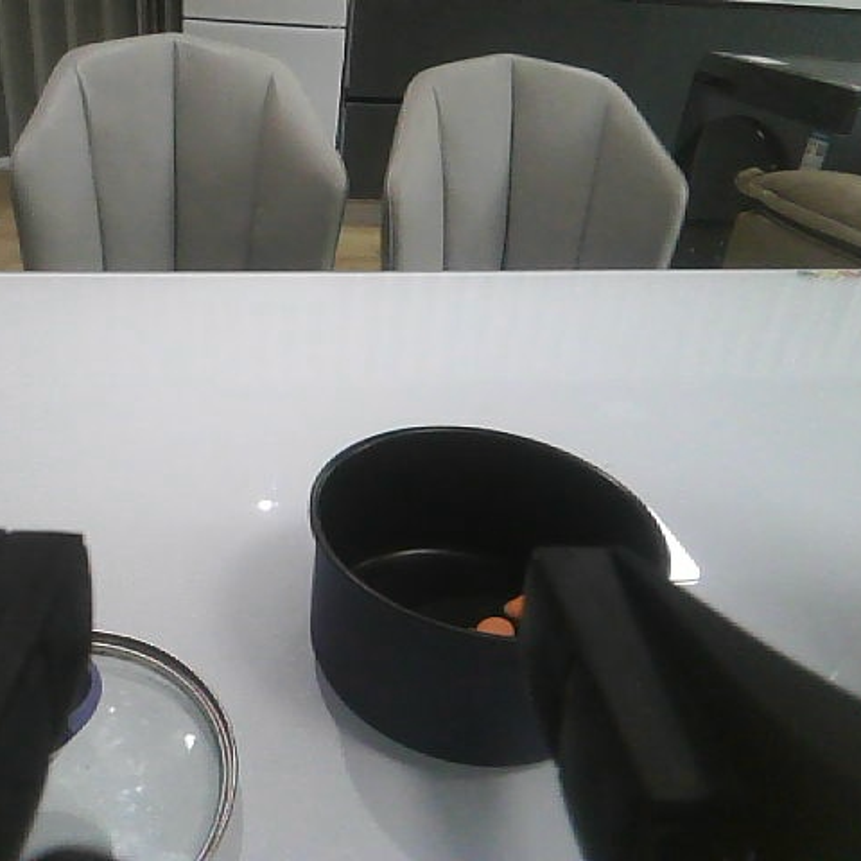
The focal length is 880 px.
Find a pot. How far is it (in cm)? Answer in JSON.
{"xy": [451, 664], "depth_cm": 36.3}
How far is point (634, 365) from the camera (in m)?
0.790
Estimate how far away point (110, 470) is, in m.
0.591
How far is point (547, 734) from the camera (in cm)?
10.2
